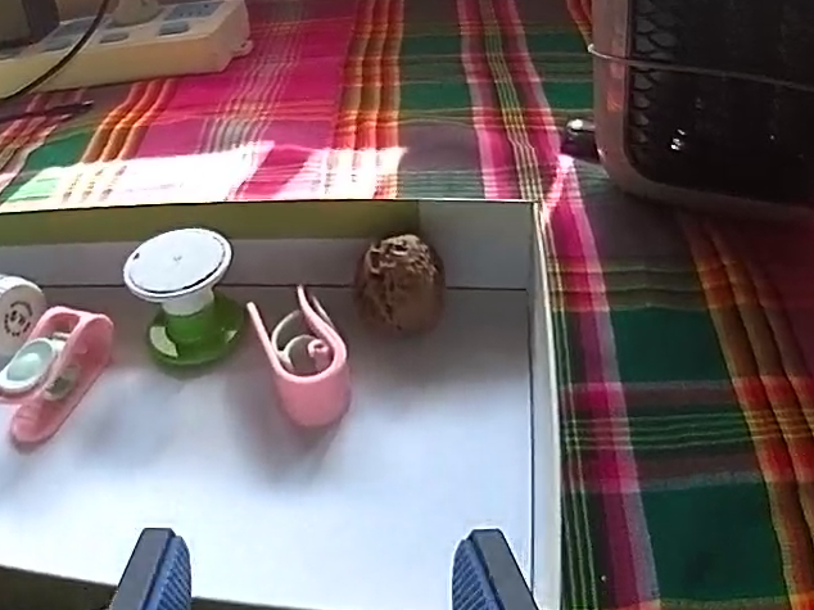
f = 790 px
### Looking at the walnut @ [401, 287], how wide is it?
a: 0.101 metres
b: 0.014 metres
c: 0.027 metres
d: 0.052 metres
c

